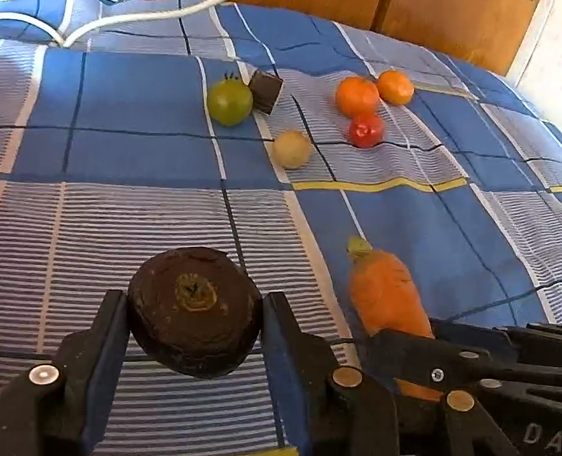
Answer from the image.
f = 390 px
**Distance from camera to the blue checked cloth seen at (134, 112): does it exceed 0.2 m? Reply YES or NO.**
YES

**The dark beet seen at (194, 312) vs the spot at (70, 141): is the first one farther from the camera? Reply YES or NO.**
NO

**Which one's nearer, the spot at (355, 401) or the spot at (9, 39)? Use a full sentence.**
When the spot at (355, 401) and the spot at (9, 39) are compared by distance to the camera, the closer is the spot at (355, 401).

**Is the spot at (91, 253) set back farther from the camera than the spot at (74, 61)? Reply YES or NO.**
NO

